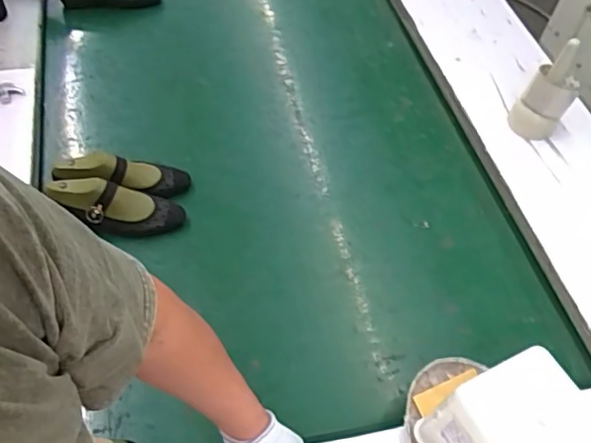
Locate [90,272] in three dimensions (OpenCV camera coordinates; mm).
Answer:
(-119, 29, 315)

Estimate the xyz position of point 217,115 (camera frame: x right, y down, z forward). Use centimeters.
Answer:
(-16.8, -22.6, 119.3)

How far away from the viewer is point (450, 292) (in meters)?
0.945

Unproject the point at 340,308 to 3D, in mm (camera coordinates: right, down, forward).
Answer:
(73, 143, 904)

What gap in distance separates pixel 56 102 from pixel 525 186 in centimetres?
96.2

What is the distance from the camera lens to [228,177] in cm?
108.4

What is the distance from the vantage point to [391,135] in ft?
3.888

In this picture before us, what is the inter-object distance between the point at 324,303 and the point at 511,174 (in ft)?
1.461

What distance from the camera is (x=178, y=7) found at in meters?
1.419

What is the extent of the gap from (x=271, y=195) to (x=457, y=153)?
38.5 centimetres

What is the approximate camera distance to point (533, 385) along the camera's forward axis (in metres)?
0.617

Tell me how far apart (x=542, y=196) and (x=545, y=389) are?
50.4cm

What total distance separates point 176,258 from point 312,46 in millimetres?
657

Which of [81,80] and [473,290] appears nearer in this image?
[473,290]

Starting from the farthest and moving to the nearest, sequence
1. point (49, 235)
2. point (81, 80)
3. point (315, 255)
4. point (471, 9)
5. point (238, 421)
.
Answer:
1. point (471, 9)
2. point (81, 80)
3. point (315, 255)
4. point (238, 421)
5. point (49, 235)

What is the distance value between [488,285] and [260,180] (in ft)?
1.495

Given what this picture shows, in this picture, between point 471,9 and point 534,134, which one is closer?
point 534,134

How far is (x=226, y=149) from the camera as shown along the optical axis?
1129 mm

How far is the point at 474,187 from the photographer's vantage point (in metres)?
1.075

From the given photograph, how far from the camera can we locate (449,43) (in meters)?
1.301

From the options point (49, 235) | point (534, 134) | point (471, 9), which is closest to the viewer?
point (49, 235)

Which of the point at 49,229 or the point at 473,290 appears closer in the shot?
the point at 49,229

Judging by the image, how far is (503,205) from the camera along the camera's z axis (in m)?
1.067
